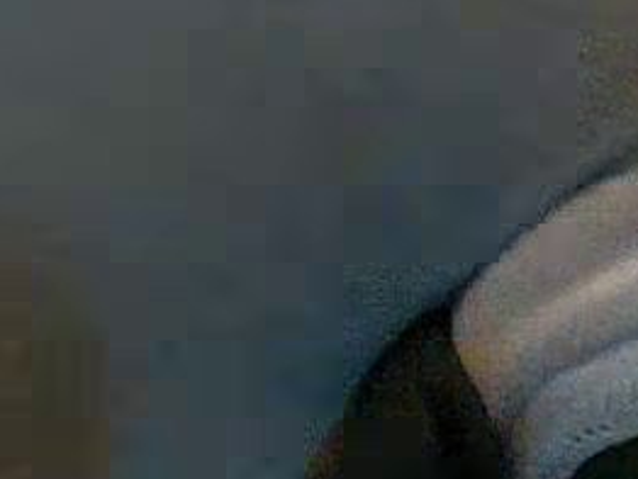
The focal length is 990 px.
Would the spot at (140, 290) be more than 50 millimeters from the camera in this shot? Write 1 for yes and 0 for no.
1
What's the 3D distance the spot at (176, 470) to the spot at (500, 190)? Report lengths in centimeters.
Around 3.5 centimeters
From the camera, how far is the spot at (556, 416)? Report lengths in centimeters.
Around 7.0 centimeters
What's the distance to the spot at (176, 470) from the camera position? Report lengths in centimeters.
Around 8.2 centimeters
